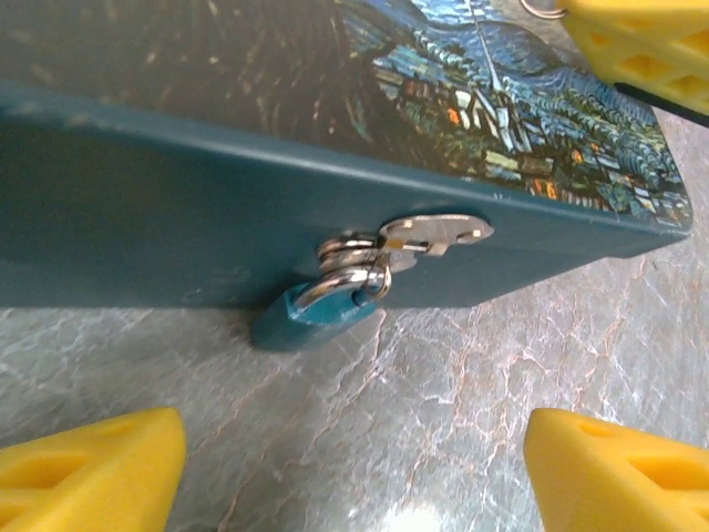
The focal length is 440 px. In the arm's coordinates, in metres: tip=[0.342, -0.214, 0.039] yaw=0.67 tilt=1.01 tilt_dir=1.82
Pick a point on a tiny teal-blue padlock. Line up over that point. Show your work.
Tiny teal-blue padlock: at (314, 314)
Going straight down, the gripper lands at: (298, 436)
Gap right in the picture ≈ -0.011 m (measured in the arm's xy plane; from this camera angle, the point appears right of the landing spot)
Gap up in the picture ≈ 0.023 m
Picture right, in the arm's axes = (cos(yaw), sin(yaw)) = (cos(0.67), sin(0.67)) = (0.784, 0.621)
Picture up, in the arm's axes = (-sin(yaw), cos(yaw)) = (-0.621, 0.784)
Move = gap right × picture right + gap up × picture up = -0.011 × (0.784, 0.621) + 0.023 × (-0.621, 0.784) = (-0.023, 0.011) m
Goal = tip + move = (0.342, -0.214) + (-0.023, 0.011) = (0.319, -0.203) m
Length of the move = √((-0.023)² + 0.011²) = 0.025 m
Lined up before the move (within 0.02 m)? 0.025 ≥ 0.02, so no
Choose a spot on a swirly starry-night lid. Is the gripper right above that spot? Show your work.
Swirly starry-night lid: at (465, 94)
Going straight down, the gripper lands at: (298, 436)
Gap right in the picture ≈ -0.007 m (measured in the arm's xy plane; from this camera angle, the point appears right of the landing spot)
Gap up in the picture ≈ 0.049 m
Picture right, in the arm's axes = (cos(yaw), sin(yaw)) = (cos(0.67), sin(0.67)) = (0.784, 0.621)
Picture up, in the arm's axes = (-sin(yaw), cos(yaw)) = (-0.621, 0.784)
Move = gap right × picture right + gap up × picture up = -0.007 × (0.784, 0.621) + 0.049 × (-0.621, 0.784) = (-0.036, 0.034) m
Goal = tip + move = (0.342, -0.214) + (-0.036, 0.034) = (0.306, -0.180) m
Length of the move = √((-0.036)² + 0.034²) = 0.050 m
Lined up (within 0.02 m)? 0.050 ≥ 0.02, so no
